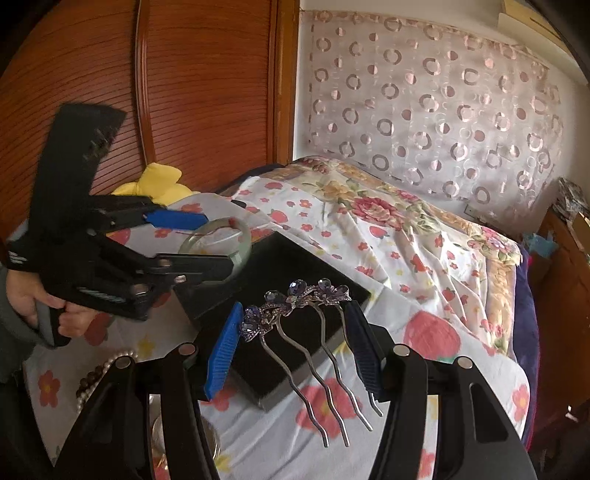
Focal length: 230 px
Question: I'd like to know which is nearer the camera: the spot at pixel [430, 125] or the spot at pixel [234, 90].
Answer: spot at pixel [234, 90]

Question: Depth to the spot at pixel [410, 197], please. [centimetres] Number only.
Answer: 109.6

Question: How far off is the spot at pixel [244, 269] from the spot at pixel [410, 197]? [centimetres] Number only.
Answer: 113.7

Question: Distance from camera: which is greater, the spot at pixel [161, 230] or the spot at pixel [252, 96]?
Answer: spot at pixel [252, 96]

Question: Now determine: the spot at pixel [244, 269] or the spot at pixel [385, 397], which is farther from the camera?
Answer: spot at pixel [244, 269]

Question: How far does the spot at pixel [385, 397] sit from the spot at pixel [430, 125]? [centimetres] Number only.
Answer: 191.3

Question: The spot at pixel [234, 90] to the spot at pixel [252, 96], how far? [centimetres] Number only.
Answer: 11.9

